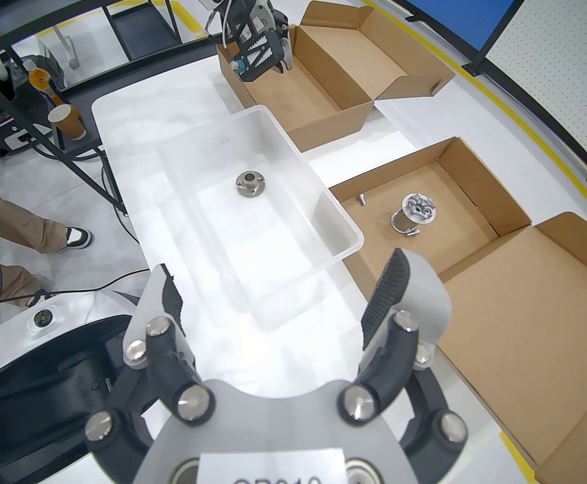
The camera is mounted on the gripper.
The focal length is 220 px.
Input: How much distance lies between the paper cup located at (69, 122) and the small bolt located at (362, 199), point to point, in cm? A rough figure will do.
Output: Approximately 89 centimetres.
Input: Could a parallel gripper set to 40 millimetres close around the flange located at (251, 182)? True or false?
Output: False.
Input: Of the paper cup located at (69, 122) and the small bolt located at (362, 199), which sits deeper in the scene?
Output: The paper cup.
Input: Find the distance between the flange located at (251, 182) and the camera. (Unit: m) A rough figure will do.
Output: Approximately 0.40 metres.
